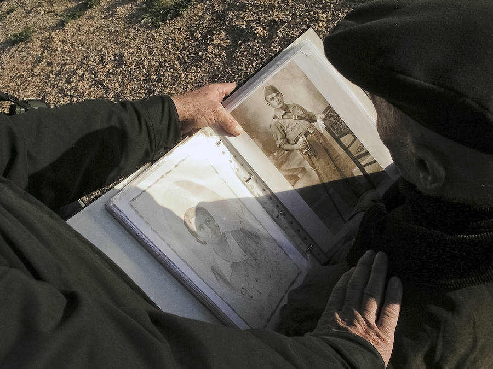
Q1. Report the depth value at the black and white photograph near x=214, y=233. No need to be exact.
A1. 0.82 m

Q2. Report the depth value at the photo album near x=261, y=188. No need to be exact.
A2. 0.86 m

Q3. How much does the black and white photograph near x=214, y=233 measure along its longest side? No need to be exact.
A3. 0.28 m

